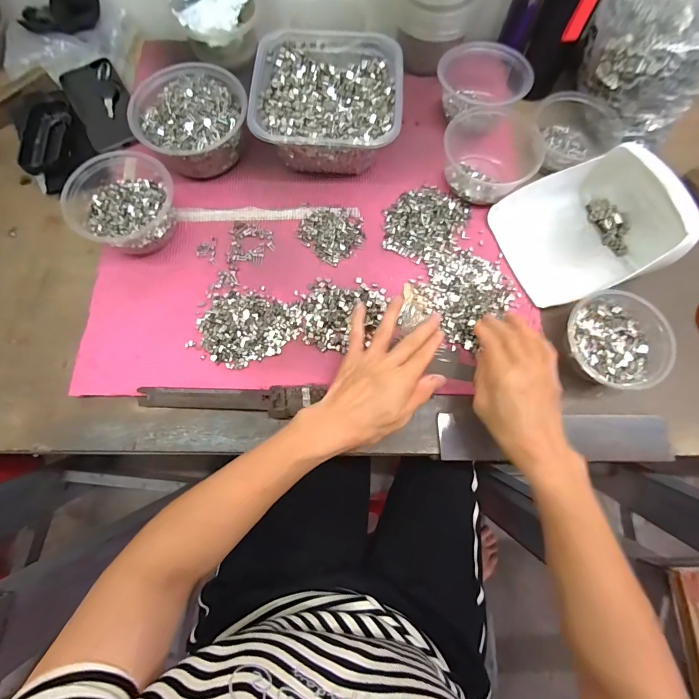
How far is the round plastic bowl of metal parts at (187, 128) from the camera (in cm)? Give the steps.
Edge pixels: (127, 116), (246, 116)
True span ≈ 14.9 cm
Span in the image = 246 - 127 = 119 px
Focal length ≈ 370 px
Depth = focal length * true span / span in the image = 370 * 14.9 / 119 = 46.3 cm
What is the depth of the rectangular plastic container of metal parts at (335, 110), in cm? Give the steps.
Edge pixels: (248, 101), (402, 101)
True span ≈ 19.5 cm
Span in the image = 402 - 248 = 154 px
Depth = focal length * true span / span in the image = 370 * 19.5 / 154 = 46.9 cm
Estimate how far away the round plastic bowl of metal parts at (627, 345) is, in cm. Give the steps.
Edge pixels: (566, 339), (675, 339)
True span ≈ 11.9 cm
Span in the image = 675 - 566 = 109 px
Depth = focal length * true span / span in the image = 370 * 11.9 / 109 = 40.4 cm
